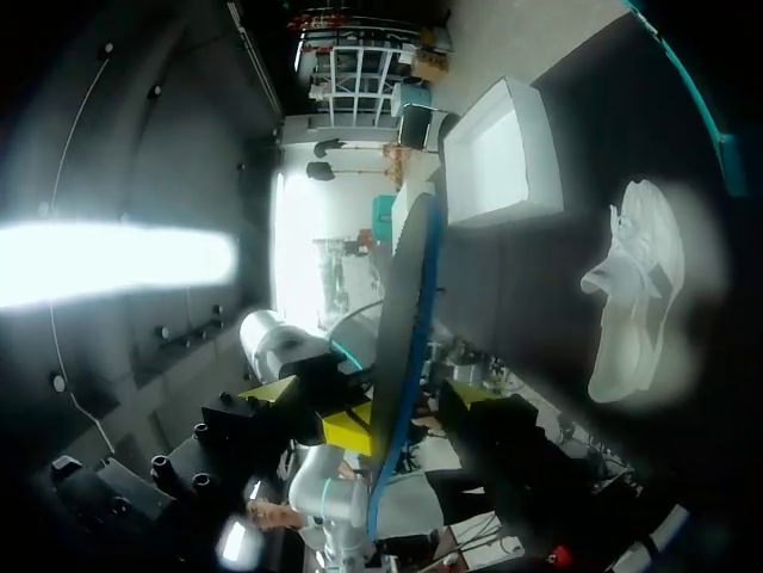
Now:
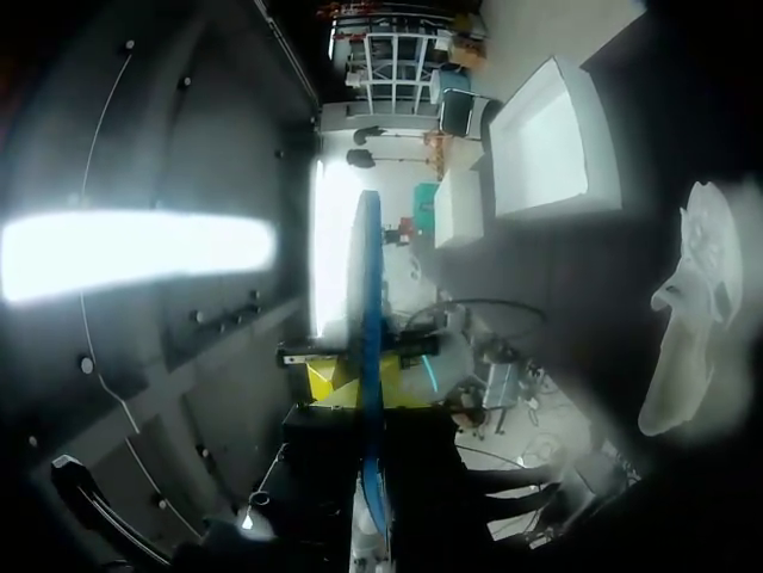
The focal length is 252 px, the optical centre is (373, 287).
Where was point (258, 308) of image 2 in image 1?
[221, 323]
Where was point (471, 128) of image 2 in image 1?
[429, 141]
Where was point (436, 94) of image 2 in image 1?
[397, 107]
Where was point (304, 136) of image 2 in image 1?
[266, 149]
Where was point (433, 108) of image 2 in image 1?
[393, 120]
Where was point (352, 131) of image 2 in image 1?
[313, 144]
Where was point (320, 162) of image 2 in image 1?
[280, 175]
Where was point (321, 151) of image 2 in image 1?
[282, 163]
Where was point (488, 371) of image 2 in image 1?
[451, 374]
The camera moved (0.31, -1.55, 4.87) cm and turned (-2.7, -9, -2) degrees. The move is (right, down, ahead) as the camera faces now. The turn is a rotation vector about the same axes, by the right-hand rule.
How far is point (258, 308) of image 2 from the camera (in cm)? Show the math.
Match in image 1: (221, 323)
Lens distortion: too large to triangulate
Depth ≈ 380.1 cm
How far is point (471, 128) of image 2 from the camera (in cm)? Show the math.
Match in image 1: (429, 141)
Lens distortion: too large to triangulate
Depth ≈ 129.3 cm
